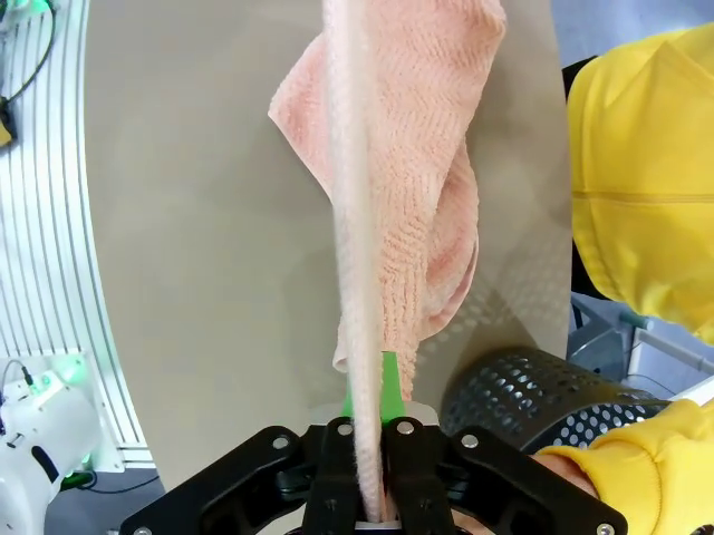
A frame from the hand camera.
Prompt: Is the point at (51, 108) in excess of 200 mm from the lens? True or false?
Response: True

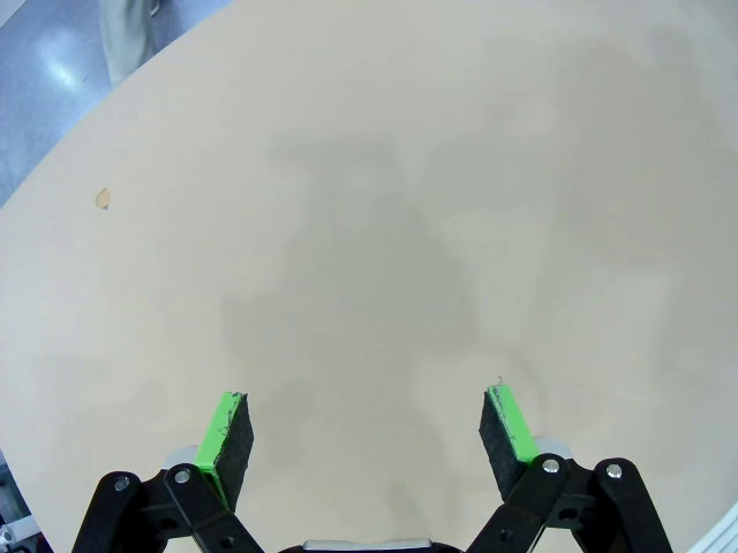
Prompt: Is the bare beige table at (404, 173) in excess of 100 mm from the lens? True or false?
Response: True

